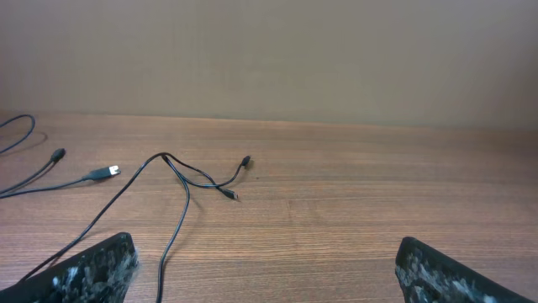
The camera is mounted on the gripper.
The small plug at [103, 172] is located 15.5 in from the end effector's fingertips.
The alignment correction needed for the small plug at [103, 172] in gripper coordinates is 9.7 in to the left and 5.2 in down.
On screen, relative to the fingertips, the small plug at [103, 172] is higher.
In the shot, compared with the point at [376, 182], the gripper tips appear lower.
